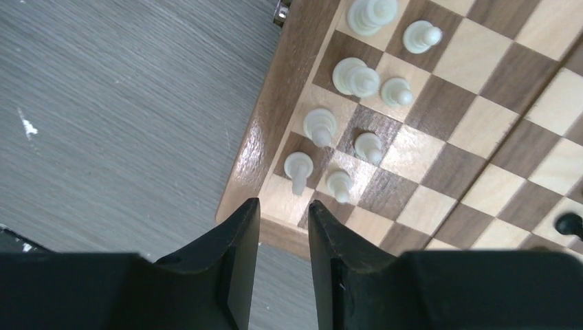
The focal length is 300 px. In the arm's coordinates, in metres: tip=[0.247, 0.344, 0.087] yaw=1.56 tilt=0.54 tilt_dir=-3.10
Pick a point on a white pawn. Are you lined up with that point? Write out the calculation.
White pawn: pixel (421, 37)
Going straight down, the gripper lands at: (285, 175)
Offset right in the picture ≈ 0.070 m
Offset up in the picture ≈ 0.080 m
Picture right, in the arm's axes = (cos(yaw), sin(yaw)) = (cos(1.56), sin(1.56)) = (0.011, 1.000)
Picture up, in the arm's axes = (-sin(yaw), cos(yaw)) = (-1.000, 0.011)
Move = offset right × picture right + offset up × picture up = 0.070 × (0.011, 1.000) + 0.080 × (-1.000, 0.011) = (-0.079, 0.071) m
Goal = tip + move = (0.247, 0.344) + (-0.079, 0.071) = (0.168, 0.415) m
Distance to move = √((-0.079)² + 0.071²) = 0.106 m
Lined up (within 0.02 m)? 0.106 ≥ 0.02, so no
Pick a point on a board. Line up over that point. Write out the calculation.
Board: pixel (482, 141)
Going straight down, the gripper lands at: (285, 175)
Offset right in the picture ≈ 0.120 m
Offset up in the picture ≈ 0.023 m
Picture right, in the arm's axes = (cos(yaw), sin(yaw)) = (cos(1.56), sin(1.56)) = (0.011, 1.000)
Picture up, in the arm's axes = (-sin(yaw), cos(yaw)) = (-1.000, 0.011)
Move = offset right × picture right + offset up × picture up = 0.120 × (0.011, 1.000) + 0.023 × (-1.000, 0.011) = (-0.022, 0.120) m
Goal = tip + move = (0.247, 0.344) + (-0.022, 0.120) = (0.225, 0.464) m
Distance to move = √((-0.022)² + 0.120²) = 0.122 m
Lined up already (within 0.02 m)? 0.122 ≥ 0.02, so no
